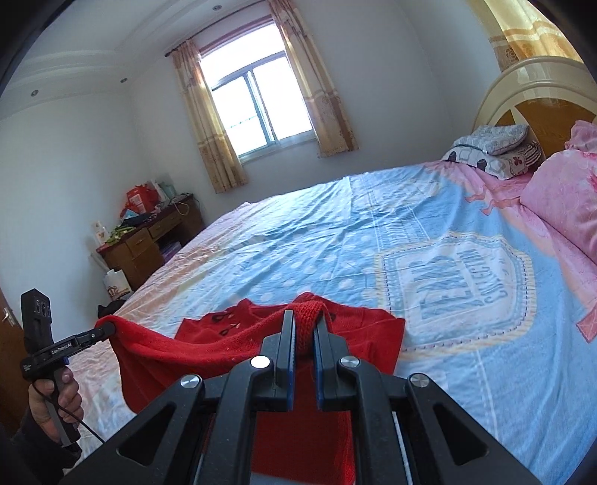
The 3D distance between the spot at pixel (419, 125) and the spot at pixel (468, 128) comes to 0.51 m.
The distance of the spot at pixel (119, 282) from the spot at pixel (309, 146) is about 2.18 m.
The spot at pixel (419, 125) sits 1.59 m from the camera.
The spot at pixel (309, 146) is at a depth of 1.95 m.
